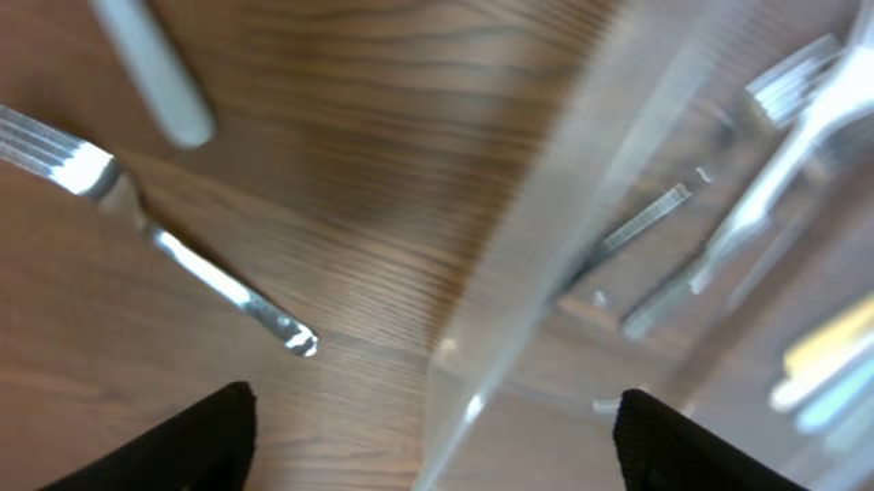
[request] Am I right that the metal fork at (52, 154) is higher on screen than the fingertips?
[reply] yes
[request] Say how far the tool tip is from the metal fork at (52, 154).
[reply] 9.4in
